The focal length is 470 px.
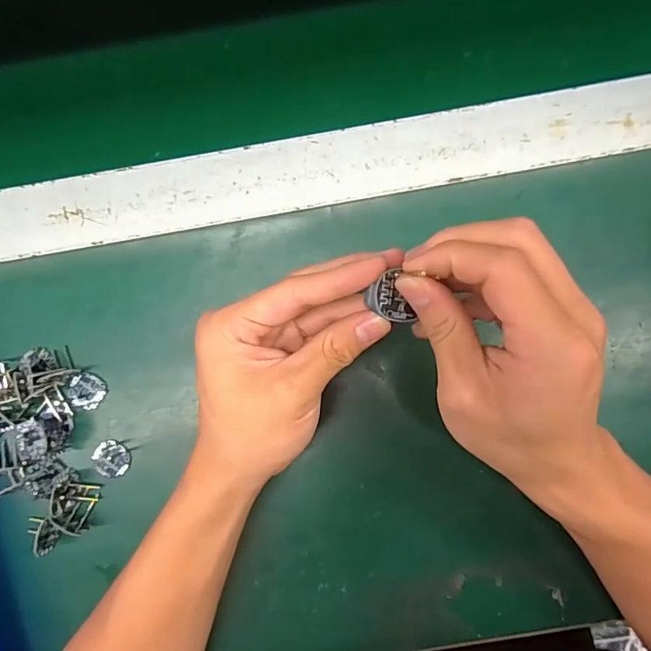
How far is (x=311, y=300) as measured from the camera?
21.4 cm

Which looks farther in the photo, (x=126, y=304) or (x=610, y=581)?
(x=126, y=304)

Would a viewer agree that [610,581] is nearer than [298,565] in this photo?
Yes

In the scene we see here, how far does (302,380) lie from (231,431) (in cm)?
4.2

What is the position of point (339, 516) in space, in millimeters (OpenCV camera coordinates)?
(9, 123, 301)

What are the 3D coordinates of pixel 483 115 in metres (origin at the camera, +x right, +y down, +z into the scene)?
(0.107, -0.142, 0.316)

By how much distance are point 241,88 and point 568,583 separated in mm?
625

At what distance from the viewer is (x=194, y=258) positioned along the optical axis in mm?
319

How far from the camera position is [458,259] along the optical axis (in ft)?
0.616

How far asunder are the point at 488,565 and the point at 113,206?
34.3cm

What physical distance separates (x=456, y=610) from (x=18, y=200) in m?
0.399

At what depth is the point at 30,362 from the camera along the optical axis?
0.310m

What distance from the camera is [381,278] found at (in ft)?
0.696

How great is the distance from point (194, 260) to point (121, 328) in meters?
0.069

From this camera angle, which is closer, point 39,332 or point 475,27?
point 39,332

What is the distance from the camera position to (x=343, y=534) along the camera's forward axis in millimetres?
301

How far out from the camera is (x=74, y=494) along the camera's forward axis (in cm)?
30.6

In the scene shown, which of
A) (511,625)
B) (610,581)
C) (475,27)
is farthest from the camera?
(475,27)

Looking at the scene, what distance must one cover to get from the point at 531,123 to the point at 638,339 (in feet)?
0.523

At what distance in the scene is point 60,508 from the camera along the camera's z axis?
0.302m

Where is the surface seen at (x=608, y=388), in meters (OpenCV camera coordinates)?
(0.188, 0.042, 0.311)

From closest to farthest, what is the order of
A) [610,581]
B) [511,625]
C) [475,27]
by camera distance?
1. [610,581]
2. [511,625]
3. [475,27]

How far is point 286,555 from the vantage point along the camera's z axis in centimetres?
30.3
